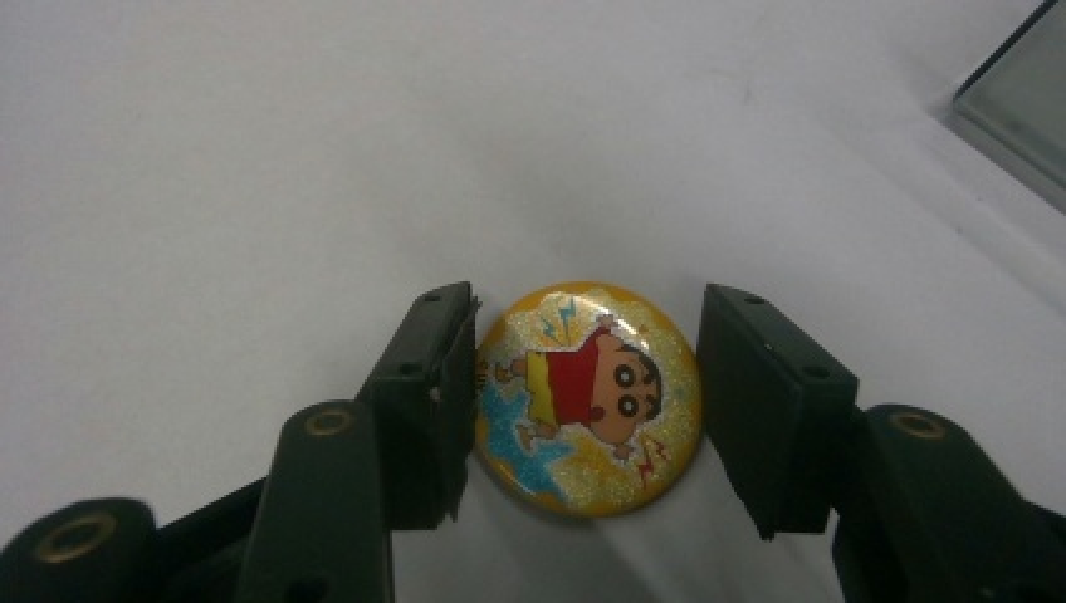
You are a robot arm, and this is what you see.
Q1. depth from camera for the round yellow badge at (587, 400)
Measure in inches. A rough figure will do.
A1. 3 in

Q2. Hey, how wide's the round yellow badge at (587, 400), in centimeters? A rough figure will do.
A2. 4 cm

